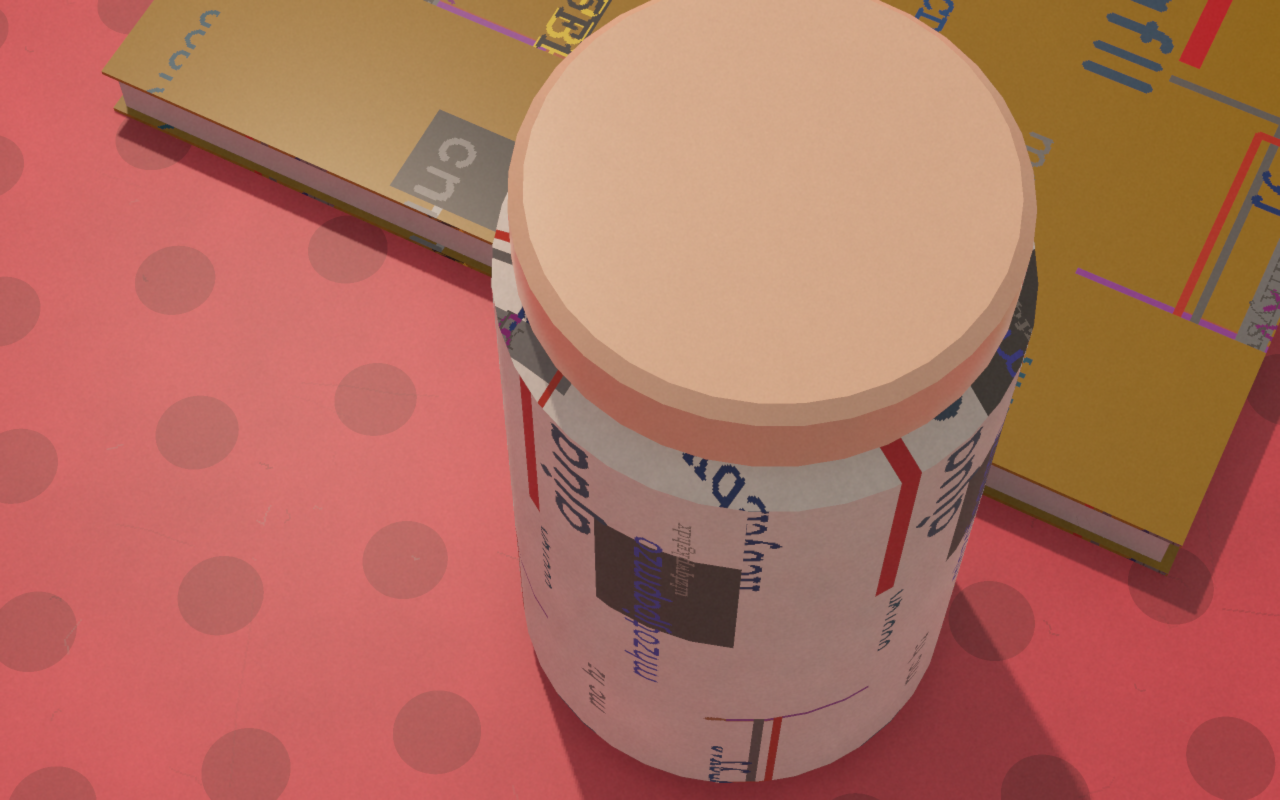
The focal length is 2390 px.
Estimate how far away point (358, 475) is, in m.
0.426
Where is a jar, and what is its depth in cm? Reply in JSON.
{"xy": [755, 369], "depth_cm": 28.7}
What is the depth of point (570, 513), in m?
0.327
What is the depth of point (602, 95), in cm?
30.5
